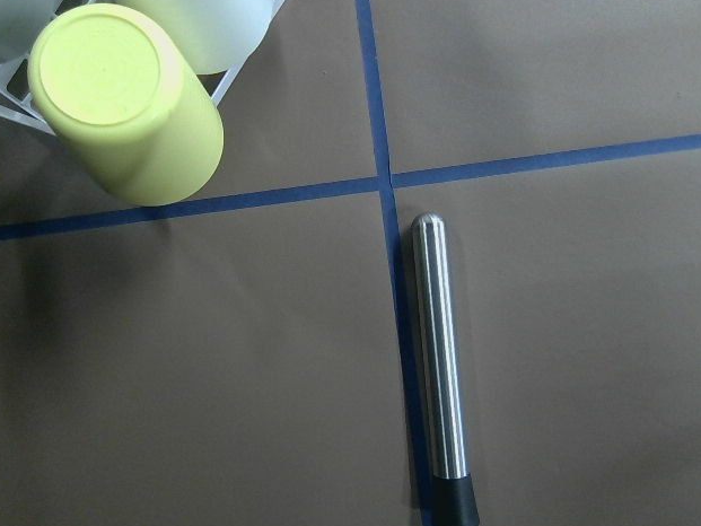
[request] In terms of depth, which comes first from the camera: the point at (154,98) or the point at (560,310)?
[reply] the point at (154,98)
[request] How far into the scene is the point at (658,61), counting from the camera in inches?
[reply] 13.9 inches
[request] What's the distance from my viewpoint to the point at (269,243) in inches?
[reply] 14.0 inches
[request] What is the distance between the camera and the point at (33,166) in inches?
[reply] 14.0 inches
